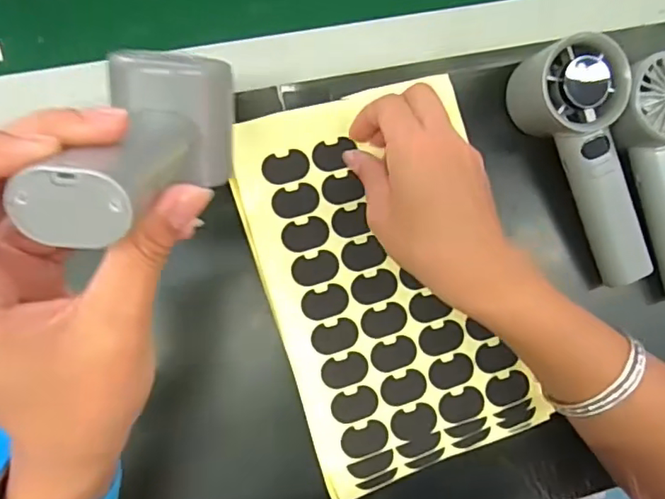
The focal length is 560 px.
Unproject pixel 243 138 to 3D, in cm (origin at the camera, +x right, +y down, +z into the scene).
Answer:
(-5.5, -6.9, 35.4)

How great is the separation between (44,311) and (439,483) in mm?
271

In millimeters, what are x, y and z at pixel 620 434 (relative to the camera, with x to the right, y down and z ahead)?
(168, 108, 316)

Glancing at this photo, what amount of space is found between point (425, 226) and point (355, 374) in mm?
111

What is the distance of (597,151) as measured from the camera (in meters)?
0.331

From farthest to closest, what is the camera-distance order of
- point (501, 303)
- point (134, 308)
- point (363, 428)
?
point (363, 428) → point (501, 303) → point (134, 308)

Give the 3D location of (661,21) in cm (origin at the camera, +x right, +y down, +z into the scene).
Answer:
(23.2, -16.0, 38.1)

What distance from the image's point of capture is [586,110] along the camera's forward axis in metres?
0.331

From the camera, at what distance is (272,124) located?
35.8 centimetres

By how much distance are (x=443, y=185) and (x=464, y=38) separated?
0.132 meters

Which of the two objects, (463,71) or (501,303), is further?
(463,71)

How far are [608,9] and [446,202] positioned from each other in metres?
0.204

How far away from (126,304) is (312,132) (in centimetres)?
19.8

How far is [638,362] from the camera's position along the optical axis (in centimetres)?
29.4

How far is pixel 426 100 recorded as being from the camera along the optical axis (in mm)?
324

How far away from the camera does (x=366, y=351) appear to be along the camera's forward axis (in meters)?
0.352

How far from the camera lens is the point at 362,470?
0.347 m

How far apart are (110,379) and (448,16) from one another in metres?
0.301

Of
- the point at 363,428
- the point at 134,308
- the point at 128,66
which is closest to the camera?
the point at 134,308

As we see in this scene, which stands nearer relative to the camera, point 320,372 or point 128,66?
point 128,66

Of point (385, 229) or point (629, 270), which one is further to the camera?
point (629, 270)

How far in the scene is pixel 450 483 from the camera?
0.358 m

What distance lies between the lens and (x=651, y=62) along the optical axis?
0.326m
